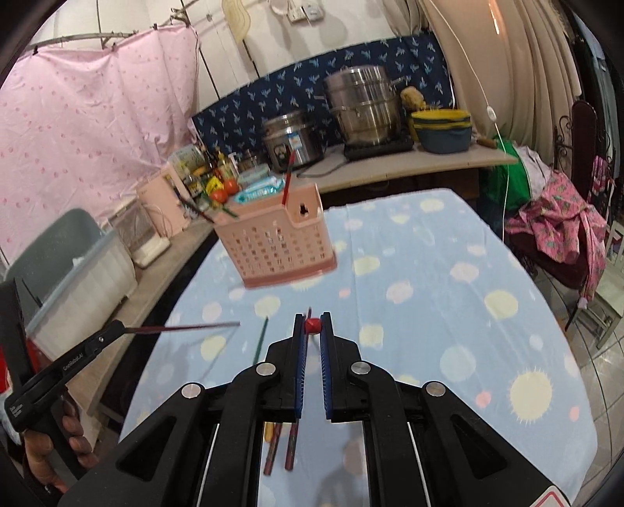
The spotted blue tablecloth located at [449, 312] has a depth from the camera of 28.3 centimetres.
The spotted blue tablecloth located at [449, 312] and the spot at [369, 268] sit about 15.9 centimetres from each other.
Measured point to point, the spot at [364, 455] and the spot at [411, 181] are 84.0 centimetres apart.
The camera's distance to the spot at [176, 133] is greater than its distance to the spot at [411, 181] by 26.4 centimetres.
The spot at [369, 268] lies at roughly 40.4 centimetres from the camera.
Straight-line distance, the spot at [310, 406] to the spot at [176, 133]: 143.1 centimetres.
